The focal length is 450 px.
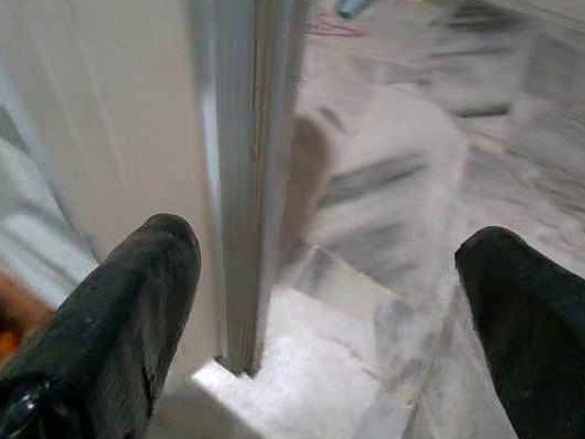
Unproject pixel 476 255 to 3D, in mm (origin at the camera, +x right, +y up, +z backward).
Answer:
(39, -8, -94)

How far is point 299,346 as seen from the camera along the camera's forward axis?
82.4 centimetres

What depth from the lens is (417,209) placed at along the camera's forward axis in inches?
41.31

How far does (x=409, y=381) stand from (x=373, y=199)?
41.9cm

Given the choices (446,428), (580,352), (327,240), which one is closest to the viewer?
(580,352)

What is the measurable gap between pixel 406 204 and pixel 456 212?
121mm

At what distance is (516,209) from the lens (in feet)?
3.58

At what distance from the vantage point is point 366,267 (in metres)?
0.94

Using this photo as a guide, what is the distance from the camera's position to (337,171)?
108.6 centimetres

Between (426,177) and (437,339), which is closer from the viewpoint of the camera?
(437,339)

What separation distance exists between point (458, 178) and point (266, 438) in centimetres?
77.0

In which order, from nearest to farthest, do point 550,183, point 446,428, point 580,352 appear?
point 580,352, point 446,428, point 550,183

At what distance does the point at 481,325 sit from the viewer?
0.295 feet

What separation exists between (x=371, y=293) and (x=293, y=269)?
166 mm

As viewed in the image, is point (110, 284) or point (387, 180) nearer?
point (110, 284)

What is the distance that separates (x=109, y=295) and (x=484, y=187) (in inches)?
46.35

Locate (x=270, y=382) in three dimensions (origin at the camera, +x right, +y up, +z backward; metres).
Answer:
(-0.039, -0.288, -0.779)

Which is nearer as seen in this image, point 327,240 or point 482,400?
point 482,400

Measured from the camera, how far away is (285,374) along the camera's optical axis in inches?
31.11

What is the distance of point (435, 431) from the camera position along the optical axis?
768mm

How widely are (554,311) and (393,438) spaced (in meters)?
0.79

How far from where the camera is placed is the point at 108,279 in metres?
0.07

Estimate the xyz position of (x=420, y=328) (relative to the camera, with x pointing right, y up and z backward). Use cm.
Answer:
(25.3, -21.5, -87.4)
